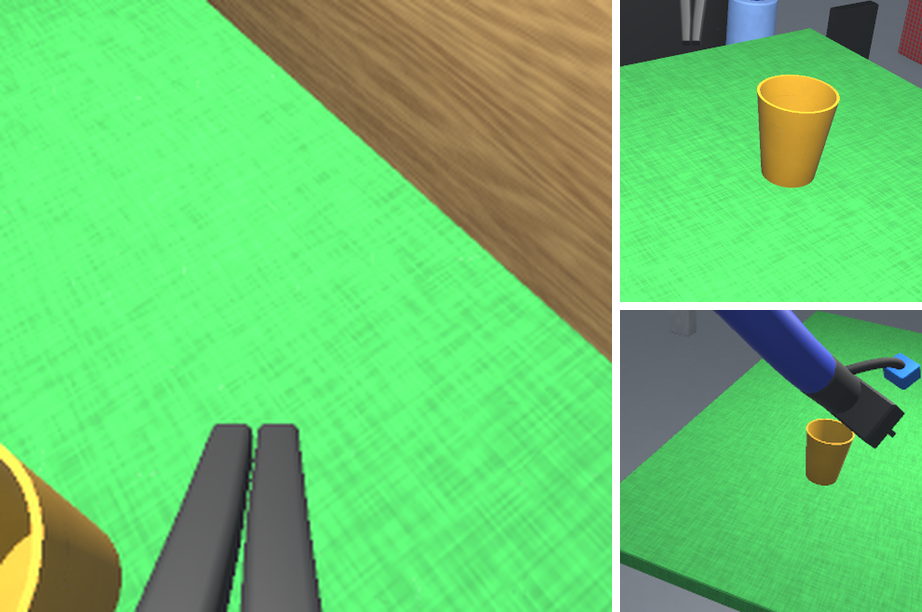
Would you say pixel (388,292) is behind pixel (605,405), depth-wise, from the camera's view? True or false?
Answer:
True.
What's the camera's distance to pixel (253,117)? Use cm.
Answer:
It's about 38.7 centimeters away.
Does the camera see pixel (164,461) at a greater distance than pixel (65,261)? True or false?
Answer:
False.
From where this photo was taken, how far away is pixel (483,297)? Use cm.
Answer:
Somewhere near 30.1 centimeters.
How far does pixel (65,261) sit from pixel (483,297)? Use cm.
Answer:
Looks like 25.2 centimeters.
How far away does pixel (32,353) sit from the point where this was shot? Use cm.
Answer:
It's 30.0 centimeters away.
